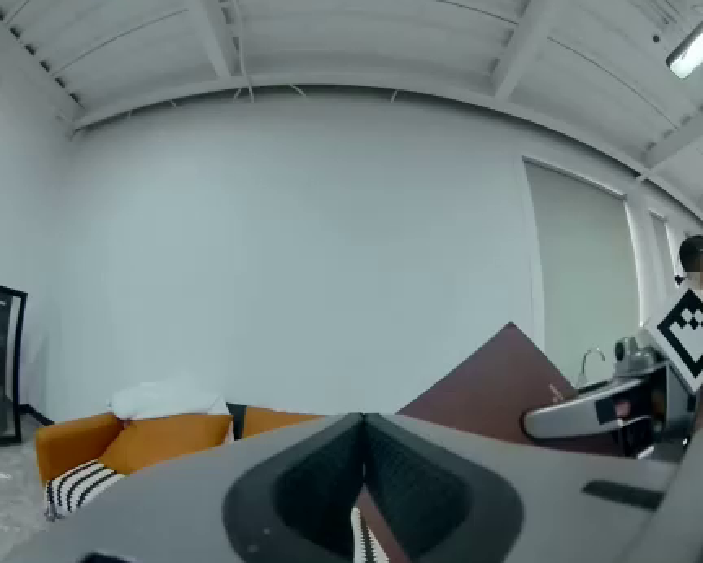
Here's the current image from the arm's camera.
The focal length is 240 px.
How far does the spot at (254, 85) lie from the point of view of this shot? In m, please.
1.470 m.

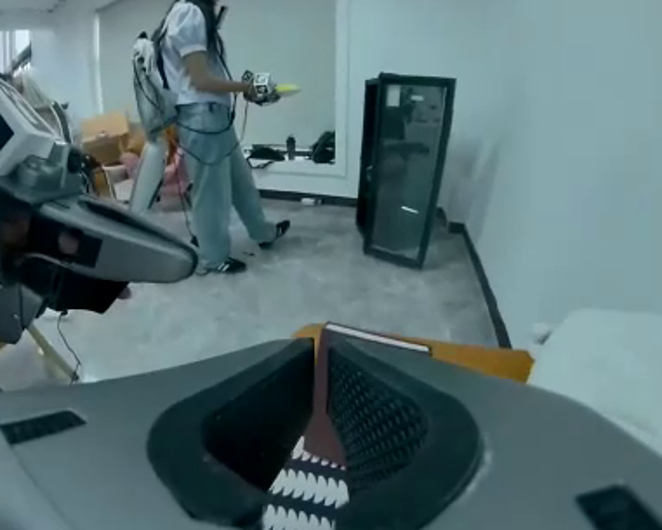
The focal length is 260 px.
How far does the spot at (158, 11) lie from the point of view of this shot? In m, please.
1.696 m.

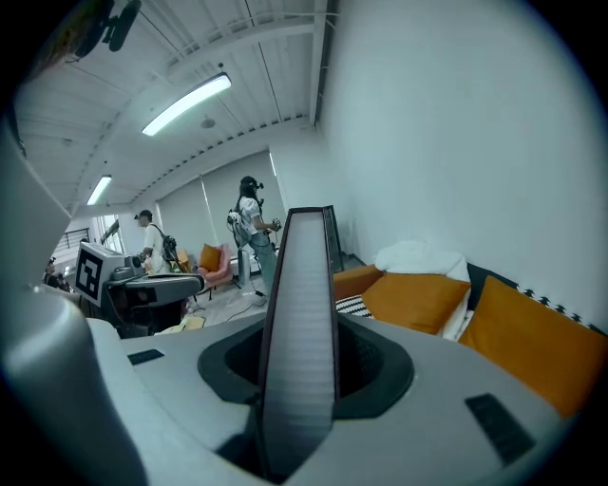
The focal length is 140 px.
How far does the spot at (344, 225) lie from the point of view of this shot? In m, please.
2.672 m.

